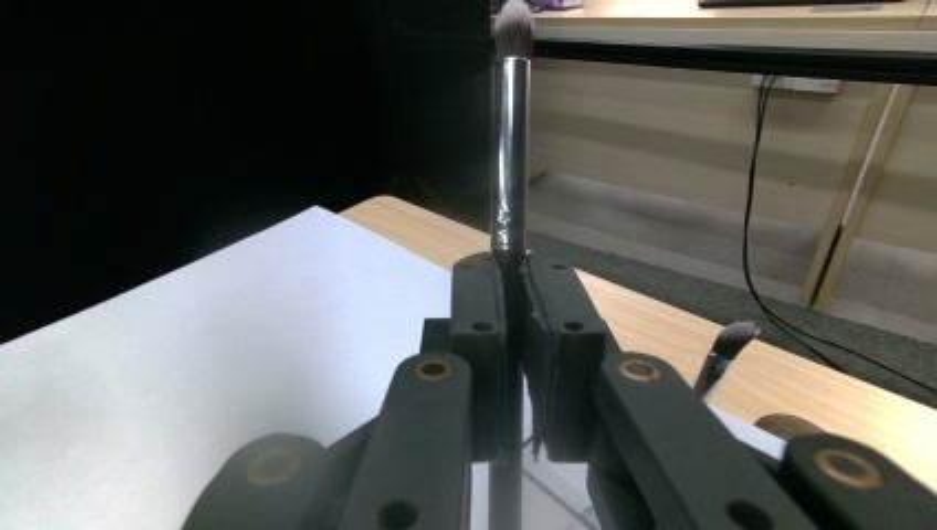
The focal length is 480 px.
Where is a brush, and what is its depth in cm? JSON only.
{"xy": [739, 332], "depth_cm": 16.3}
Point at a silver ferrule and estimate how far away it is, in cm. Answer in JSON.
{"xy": [509, 195], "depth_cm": 8.7}
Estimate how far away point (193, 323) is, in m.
0.44
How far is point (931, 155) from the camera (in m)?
1.00
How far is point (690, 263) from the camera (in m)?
1.57
